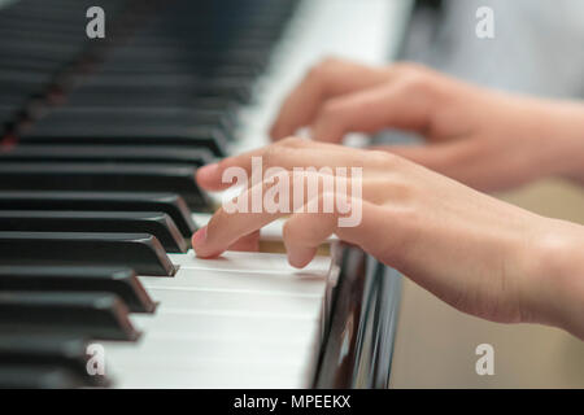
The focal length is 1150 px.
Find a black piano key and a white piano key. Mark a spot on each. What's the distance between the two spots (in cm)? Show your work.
Black piano key: pixel (133, 138), depth ≈ 46.4 cm
White piano key: pixel (235, 301), depth ≈ 36.1 cm
Offset in the image plane ≈ 7.4 cm
Depth offset = 46.4 − 36.1 = 10.3 cm
Straight-line distance = √(offset in the image plane² + depth offset²) = √(7.4² + 10.3²) = 12.7 cm
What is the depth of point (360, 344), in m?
0.36
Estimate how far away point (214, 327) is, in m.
0.35
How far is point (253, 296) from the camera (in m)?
0.36
